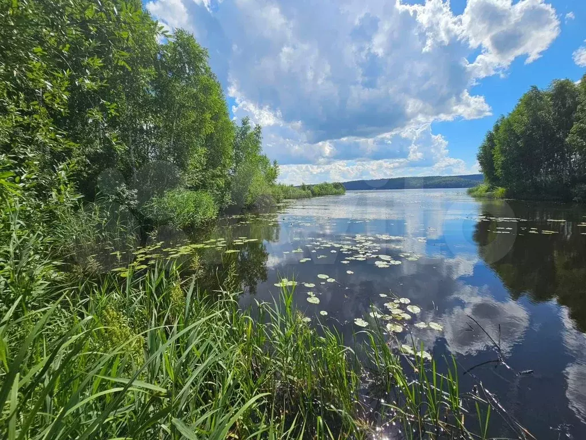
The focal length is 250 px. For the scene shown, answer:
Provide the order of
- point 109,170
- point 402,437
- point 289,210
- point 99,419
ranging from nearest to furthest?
point 99,419, point 402,437, point 109,170, point 289,210

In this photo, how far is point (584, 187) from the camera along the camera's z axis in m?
19.8

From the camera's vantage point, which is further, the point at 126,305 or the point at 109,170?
the point at 109,170

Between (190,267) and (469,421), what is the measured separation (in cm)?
584

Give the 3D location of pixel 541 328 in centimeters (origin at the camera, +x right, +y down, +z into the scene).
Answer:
(360, 157, 356)

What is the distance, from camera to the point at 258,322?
2.71m

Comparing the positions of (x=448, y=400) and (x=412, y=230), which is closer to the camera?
(x=448, y=400)

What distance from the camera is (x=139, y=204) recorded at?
34.3 feet

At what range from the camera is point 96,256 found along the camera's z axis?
690cm

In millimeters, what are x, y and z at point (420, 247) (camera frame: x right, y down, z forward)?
(4366, 928, 8391)

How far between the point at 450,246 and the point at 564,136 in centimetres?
2843

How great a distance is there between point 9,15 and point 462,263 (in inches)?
352

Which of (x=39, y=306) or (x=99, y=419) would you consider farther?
(x=39, y=306)

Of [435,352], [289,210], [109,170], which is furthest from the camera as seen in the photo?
[289,210]

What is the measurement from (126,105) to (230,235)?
293 inches

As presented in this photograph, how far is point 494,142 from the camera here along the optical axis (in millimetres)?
40406

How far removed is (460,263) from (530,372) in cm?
442

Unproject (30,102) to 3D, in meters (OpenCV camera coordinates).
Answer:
(-3.54, -1.58, 3.31)

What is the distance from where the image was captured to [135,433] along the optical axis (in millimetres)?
1044

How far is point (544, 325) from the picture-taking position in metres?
3.65

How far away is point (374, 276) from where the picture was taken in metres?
5.72

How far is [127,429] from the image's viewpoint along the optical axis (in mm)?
1447

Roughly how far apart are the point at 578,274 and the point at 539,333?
12.1 ft
